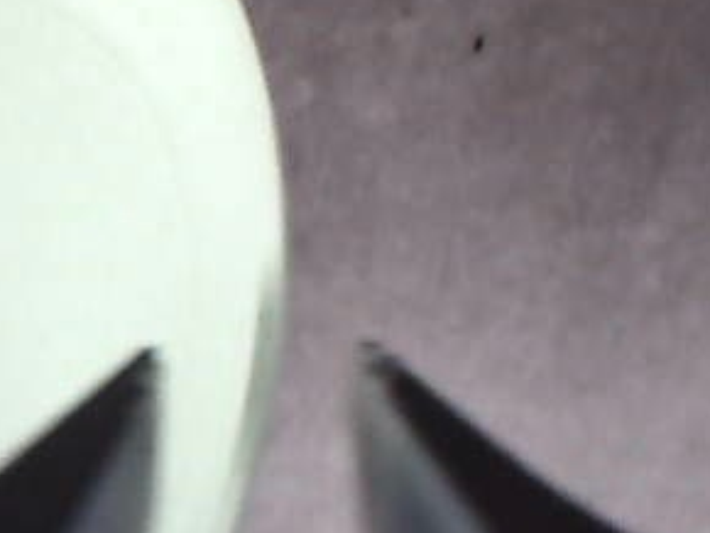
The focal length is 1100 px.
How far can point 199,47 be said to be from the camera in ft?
0.67

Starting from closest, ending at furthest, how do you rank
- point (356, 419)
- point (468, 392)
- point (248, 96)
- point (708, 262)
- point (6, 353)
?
1. point (356, 419)
2. point (248, 96)
3. point (6, 353)
4. point (708, 262)
5. point (468, 392)

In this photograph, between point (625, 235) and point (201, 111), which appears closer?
point (201, 111)

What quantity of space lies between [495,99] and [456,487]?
0.23 metres

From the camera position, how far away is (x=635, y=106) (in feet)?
0.99

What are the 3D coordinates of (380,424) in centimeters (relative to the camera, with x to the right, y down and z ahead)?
(0.3, 1.6, 11.5)

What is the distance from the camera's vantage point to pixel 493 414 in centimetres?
32.1

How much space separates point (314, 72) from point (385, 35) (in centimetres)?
2.4

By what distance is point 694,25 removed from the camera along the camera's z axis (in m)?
0.30

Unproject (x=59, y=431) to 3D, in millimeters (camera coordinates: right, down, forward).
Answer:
(-28, 16, 105)

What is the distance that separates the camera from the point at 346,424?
0.33 m

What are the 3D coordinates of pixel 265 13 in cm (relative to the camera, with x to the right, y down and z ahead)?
(-2.7, -7.8, 33.2)

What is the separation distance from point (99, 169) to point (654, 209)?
0.515 feet

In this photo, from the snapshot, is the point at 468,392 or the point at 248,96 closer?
the point at 248,96

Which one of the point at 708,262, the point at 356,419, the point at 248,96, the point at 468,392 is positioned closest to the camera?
the point at 356,419

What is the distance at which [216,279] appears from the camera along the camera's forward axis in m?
0.20

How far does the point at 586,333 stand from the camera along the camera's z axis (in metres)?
0.31

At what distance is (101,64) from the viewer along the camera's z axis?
0.718 ft

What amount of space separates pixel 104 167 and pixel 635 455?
0.17 meters

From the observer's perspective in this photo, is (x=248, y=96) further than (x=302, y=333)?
No

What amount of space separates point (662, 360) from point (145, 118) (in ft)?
0.53

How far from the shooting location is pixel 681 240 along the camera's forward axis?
0.30m

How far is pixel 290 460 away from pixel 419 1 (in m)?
0.14
